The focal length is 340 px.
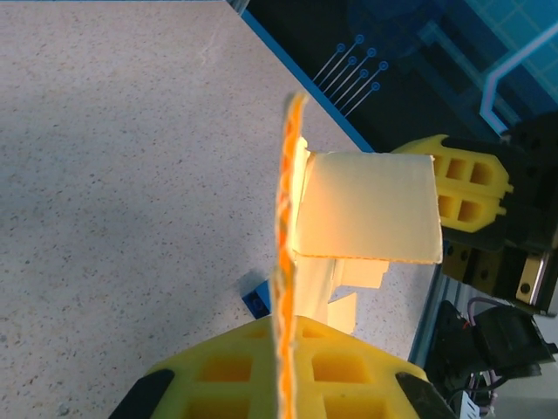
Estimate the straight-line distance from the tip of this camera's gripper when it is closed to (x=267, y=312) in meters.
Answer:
0.303

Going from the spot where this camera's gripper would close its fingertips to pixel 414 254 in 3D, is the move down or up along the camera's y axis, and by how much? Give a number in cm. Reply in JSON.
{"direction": "up", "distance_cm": 2.2}

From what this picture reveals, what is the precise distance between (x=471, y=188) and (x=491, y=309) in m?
0.393

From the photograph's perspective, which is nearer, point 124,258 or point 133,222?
point 124,258

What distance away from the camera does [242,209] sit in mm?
459

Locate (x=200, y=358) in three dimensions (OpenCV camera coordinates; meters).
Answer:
(-0.016, 0.030, 0.068)

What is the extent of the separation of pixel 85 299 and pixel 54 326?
0.030m

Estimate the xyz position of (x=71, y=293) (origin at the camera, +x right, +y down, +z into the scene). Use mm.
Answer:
(-184, 75, 297)

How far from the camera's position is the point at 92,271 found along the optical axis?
316mm

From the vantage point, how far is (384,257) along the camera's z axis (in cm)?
9.2

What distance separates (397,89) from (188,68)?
0.419 metres

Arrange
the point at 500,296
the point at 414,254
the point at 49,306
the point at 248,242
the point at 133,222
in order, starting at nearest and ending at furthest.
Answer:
the point at 414,254
the point at 500,296
the point at 49,306
the point at 133,222
the point at 248,242

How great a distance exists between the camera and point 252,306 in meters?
0.387

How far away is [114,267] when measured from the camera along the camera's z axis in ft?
1.078

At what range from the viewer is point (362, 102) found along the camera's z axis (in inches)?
29.45

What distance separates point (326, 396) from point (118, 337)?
298 millimetres

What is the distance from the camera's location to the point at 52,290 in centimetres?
29.0

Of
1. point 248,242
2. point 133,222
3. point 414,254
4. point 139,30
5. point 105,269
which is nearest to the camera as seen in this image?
point 414,254

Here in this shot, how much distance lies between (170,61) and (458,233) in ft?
1.660

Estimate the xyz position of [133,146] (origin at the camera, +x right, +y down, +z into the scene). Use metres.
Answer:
(-0.177, -0.076, 0.411)

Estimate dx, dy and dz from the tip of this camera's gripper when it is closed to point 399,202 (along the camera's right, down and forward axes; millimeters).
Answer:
(35, -36, 9)

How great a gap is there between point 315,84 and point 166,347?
0.654 m

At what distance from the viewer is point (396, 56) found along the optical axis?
0.672 metres

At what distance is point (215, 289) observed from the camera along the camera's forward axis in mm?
378

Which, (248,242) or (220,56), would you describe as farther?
(220,56)

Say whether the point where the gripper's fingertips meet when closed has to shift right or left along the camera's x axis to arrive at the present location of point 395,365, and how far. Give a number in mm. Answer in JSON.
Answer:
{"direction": "right", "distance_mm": 21}

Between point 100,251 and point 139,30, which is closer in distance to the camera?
point 100,251
